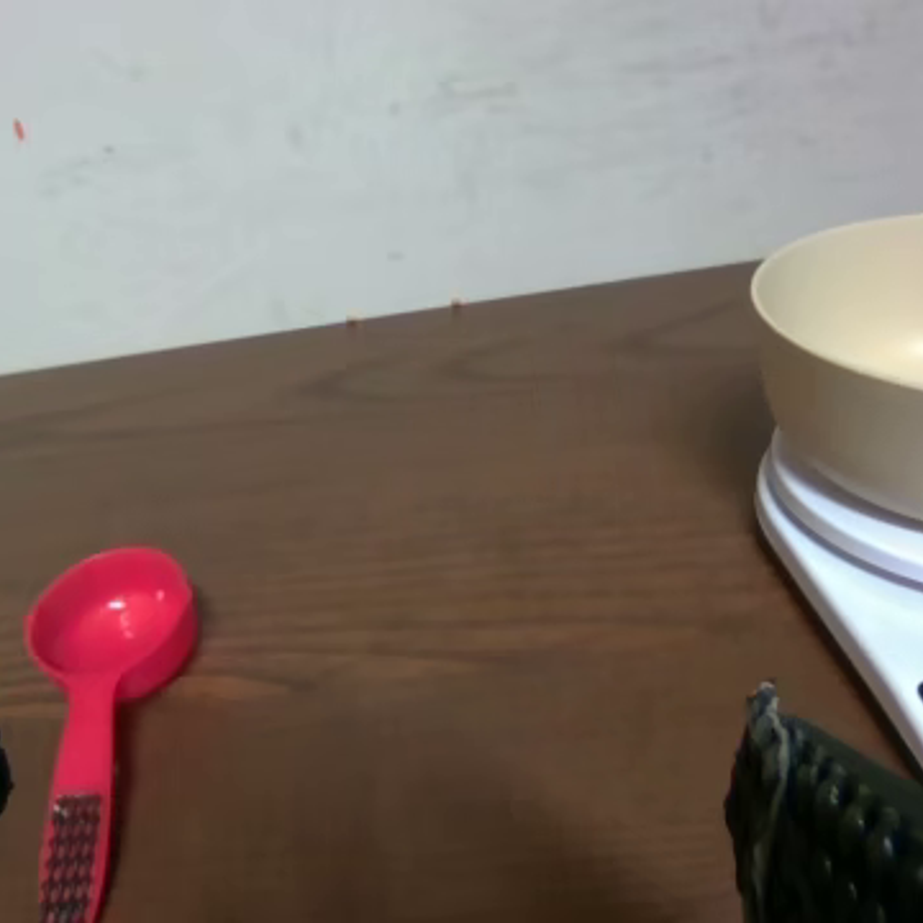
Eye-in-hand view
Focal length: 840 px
how far do I still have to push forward to be even with the scoop @ (114, 616)
No need to be exact. Write numbers in words.
Twenty-two centimetres
Sideways adjustment for the scoop @ (114, 616)? No need to be exact. Write numbers in words.
Left: eleven centimetres
